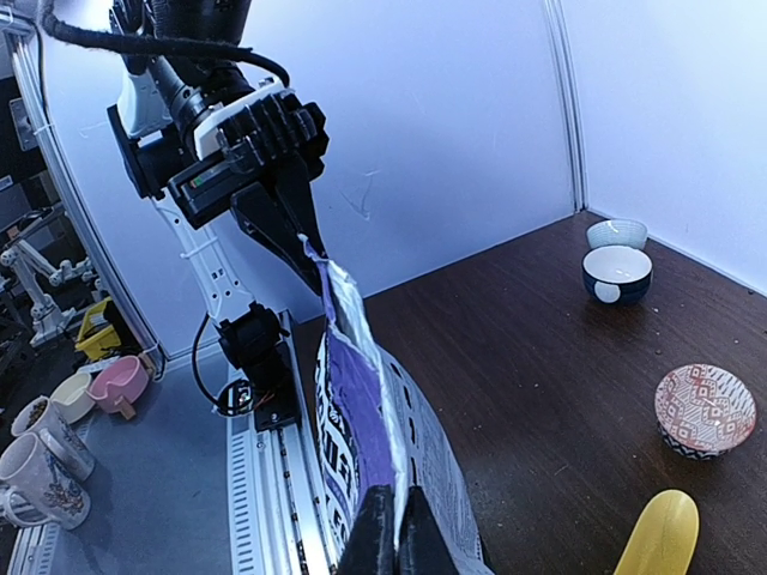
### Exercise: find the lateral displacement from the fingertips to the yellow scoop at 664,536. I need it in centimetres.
Close to 22.4 cm to the right.

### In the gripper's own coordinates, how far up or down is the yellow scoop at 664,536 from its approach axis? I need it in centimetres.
Move the gripper 19.8 cm down.

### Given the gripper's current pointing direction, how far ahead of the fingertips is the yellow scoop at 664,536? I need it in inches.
Estimated 2.9 in.

